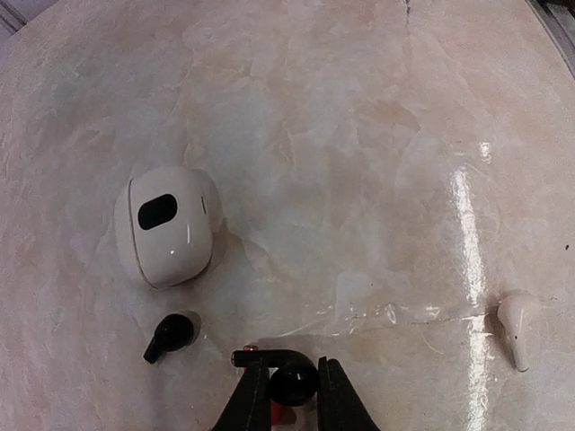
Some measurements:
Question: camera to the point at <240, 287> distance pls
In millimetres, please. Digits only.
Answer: 128

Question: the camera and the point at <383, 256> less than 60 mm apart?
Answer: no

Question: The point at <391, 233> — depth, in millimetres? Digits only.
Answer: 122

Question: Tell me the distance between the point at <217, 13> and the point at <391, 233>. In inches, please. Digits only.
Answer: 7.5

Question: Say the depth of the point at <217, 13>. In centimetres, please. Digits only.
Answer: 19.1

